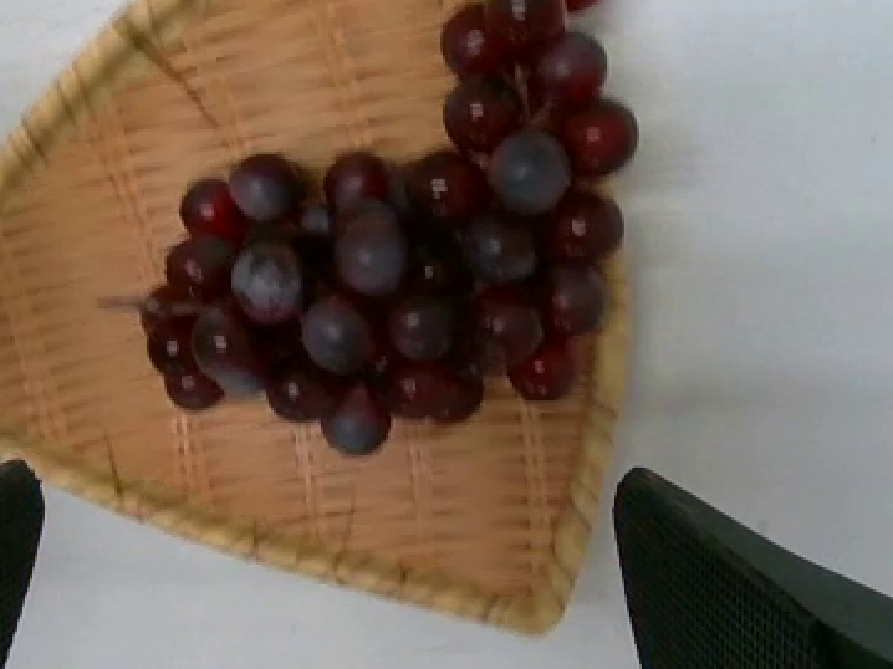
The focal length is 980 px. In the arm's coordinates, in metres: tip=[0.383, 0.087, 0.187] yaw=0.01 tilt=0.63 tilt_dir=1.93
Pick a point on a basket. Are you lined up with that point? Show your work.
Basket: pixel (284, 38)
Going straight down, the gripper lands at: (444, 315)
Gap right in the image ≈ -0.056 m
Gap up in the image ≈ 0.068 m
Image right, in the arm's axes = (cos(yaw), sin(yaw)) = (cos(0.01), sin(0.01)) = (1.000, 0.010)
Image up, in the arm's axes = (-sin(yaw), cos(yaw)) = (-0.010, 1.000)
Move = gap right × image right + gap up × image up = -0.056 × (1.000, 0.010) + 0.068 × (-0.010, 1.000) = (-0.057, 0.067) m
Goal = tip + move = (0.383, 0.087) + (-0.057, 0.067) = (0.326, 0.154) m
Distance to move = √((-0.057)² + 0.067²) = 0.088 m
Lined up (within 0.02 m)? 0.088 ≥ 0.02, so no
